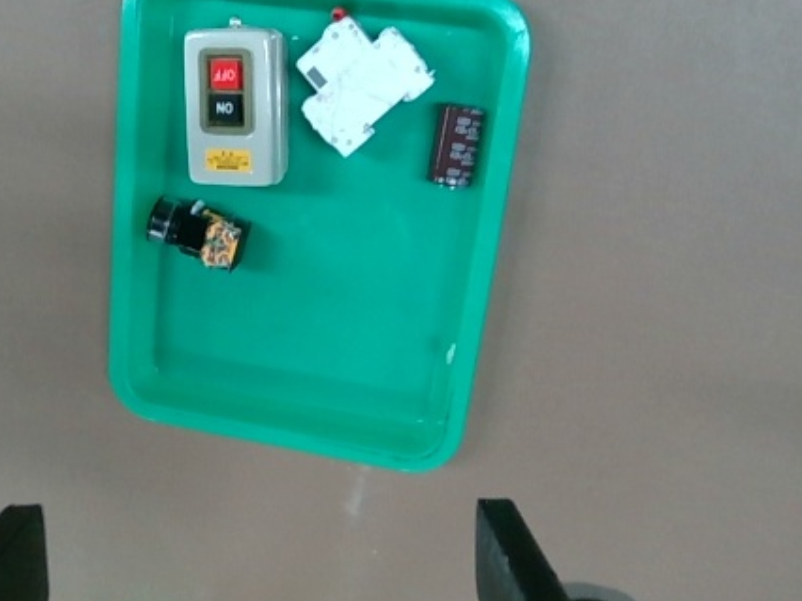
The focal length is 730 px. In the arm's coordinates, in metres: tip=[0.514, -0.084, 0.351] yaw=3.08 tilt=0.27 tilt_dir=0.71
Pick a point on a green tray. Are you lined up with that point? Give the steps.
Green tray: at (336, 345)
Where the gripper would land: (398, 189)
Gap right in the picture ≈ -0.044 m
Gap up in the picture ≈ -0.118 m
Picture right, in the arm's axes = (cos(yaw), sin(yaw)) = (cos(3.08), sin(3.08)) = (-0.998, 0.062)
Picture up, in the arm's axes = (-sin(yaw), cos(yaw)) = (-0.062, -0.998)
Move = gap right × picture right + gap up × picture up = -0.044 × (-0.998, 0.062) + (-0.118) × (-0.062, -0.998) = (0.051, 0.115) m
Target = tip + move = (0.514, -0.084) + (0.051, 0.115) = (0.565, 0.031) m
Distance to move = √(0.051² + 0.115²) = 0.126 m
Lined up (within 0.02 m)? 0.126 ≥ 0.02, so no
